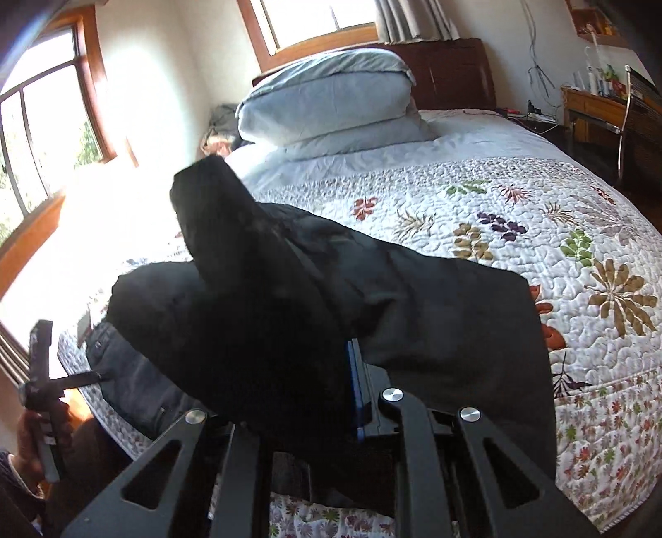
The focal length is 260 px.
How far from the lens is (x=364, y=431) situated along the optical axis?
64 millimetres

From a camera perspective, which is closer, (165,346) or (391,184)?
(165,346)

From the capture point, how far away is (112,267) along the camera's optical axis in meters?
0.65

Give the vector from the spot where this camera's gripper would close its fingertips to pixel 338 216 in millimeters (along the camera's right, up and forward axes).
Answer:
(15, 168, 368)

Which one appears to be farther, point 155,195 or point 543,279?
point 155,195

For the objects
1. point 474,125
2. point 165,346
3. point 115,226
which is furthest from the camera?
point 115,226

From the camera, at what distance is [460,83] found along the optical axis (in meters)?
1.17

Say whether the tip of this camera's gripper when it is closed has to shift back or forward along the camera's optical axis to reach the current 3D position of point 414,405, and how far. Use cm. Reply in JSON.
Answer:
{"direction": "back", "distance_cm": 5.9}

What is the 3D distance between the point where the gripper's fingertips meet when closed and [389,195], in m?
0.45

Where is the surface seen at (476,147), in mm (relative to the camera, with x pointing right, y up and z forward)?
(450, 416, 609)

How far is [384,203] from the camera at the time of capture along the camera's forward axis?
47.8 centimetres

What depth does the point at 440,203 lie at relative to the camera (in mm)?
405

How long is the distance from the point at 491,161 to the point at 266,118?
2.606 feet

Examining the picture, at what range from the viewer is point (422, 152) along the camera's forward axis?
69.2 centimetres

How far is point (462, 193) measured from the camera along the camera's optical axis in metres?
0.41

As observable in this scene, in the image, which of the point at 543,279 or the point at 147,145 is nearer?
the point at 543,279

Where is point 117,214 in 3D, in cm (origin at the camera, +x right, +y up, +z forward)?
(-131.1, 41.6, 111.0)

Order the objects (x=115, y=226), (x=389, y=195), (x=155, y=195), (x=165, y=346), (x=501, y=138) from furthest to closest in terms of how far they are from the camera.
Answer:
(x=155, y=195) > (x=115, y=226) > (x=501, y=138) > (x=389, y=195) > (x=165, y=346)

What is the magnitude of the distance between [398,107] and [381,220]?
60.3cm

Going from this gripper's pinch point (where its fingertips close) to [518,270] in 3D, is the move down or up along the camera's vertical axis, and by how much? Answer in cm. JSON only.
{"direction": "up", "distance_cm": 5.0}

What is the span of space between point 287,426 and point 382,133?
3.134ft

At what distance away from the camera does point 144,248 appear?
69.2 cm

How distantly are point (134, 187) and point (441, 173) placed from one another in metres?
1.74

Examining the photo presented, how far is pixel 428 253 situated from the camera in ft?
1.02

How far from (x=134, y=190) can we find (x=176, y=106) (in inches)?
33.32

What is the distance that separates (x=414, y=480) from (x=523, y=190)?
0.53 metres

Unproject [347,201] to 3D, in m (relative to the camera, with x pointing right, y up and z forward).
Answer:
(0.038, 0.178, 0.543)
